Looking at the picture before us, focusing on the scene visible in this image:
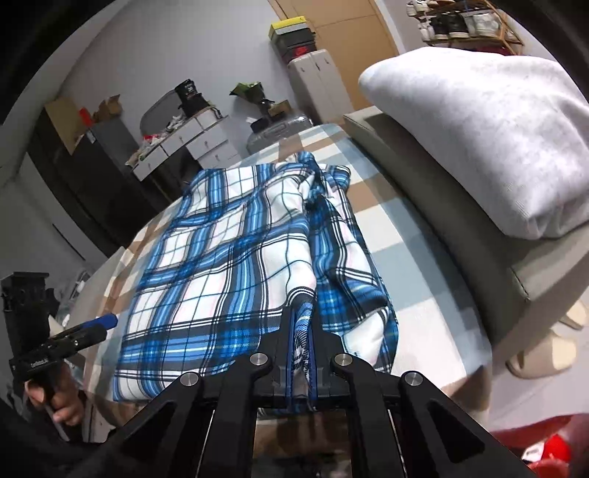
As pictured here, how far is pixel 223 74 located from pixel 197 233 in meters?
1.910

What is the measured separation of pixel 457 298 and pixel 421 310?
0.028 m

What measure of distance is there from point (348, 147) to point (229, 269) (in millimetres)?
290

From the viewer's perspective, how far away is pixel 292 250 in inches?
6.19

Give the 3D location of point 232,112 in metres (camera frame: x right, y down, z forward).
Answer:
(-0.584, -1.207, 1.606)

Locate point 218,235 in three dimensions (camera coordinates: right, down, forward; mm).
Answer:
(-88, -19, 230)

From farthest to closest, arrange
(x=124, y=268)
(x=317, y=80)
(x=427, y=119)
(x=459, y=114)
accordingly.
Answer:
(x=317, y=80)
(x=124, y=268)
(x=427, y=119)
(x=459, y=114)

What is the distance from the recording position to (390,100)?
0.584ft

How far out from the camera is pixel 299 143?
1.531 ft

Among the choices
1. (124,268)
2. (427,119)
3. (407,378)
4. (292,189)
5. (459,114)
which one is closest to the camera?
(407,378)

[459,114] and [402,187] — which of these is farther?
[402,187]

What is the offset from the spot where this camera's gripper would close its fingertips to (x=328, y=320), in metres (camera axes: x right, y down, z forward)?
(0.016, 0.005, 0.007)

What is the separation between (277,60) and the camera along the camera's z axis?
4.406ft

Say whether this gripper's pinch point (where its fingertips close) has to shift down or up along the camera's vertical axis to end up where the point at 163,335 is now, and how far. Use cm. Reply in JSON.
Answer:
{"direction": "down", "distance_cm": 3.0}

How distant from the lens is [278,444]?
0.363 ft

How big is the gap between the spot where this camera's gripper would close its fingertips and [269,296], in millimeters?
26

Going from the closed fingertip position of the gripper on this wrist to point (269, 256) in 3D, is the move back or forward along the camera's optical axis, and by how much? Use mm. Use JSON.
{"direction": "forward", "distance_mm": 35}

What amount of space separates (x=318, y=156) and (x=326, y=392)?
1.219ft

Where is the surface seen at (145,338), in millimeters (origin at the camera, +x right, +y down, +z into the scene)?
(-136, 75, 154)

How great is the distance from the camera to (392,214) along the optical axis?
204 millimetres

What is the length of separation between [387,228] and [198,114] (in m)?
1.675

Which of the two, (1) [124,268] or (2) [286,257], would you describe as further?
(1) [124,268]

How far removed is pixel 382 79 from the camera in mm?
182

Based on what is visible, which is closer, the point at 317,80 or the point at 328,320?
the point at 328,320

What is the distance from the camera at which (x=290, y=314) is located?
10.8 centimetres

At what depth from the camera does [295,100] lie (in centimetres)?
160.4

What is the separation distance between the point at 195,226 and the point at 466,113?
0.996 ft
